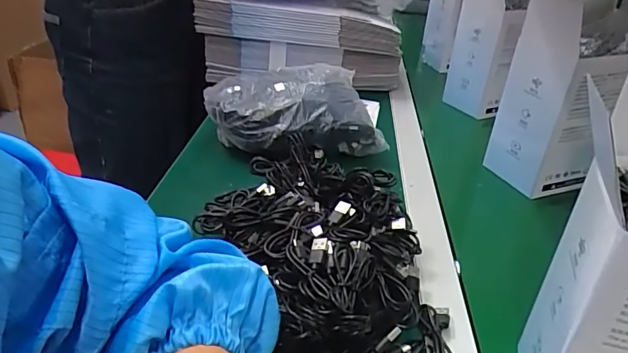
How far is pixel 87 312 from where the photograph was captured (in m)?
0.252

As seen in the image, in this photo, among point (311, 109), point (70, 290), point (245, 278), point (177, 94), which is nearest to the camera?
point (70, 290)

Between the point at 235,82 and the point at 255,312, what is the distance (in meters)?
0.418

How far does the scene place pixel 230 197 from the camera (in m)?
0.540

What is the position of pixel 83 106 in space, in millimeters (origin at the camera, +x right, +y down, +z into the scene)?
(-447, -136, 923)

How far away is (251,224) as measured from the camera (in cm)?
45.4

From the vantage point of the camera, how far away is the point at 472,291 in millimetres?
763

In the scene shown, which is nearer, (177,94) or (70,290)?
(70,290)

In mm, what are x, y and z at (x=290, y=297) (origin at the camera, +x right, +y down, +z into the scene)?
(-17, 86, 341)

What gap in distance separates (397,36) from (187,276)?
0.676m

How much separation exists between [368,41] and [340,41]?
5.1 centimetres

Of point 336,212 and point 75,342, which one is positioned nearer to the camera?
point 75,342

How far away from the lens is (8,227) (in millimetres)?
216

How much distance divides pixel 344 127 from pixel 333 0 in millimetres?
527

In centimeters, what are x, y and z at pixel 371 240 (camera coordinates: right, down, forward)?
(5.0, 5.6, 41.5)

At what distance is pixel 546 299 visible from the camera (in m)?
0.337

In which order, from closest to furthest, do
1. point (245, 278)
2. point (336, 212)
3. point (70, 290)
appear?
1. point (70, 290)
2. point (245, 278)
3. point (336, 212)

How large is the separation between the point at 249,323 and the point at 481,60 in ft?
2.247

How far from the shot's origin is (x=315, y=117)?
2.032 ft

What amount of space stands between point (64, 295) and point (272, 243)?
0.186 meters

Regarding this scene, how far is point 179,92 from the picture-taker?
2.929 feet

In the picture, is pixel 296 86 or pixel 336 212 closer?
pixel 336 212

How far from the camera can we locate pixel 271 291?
323 millimetres
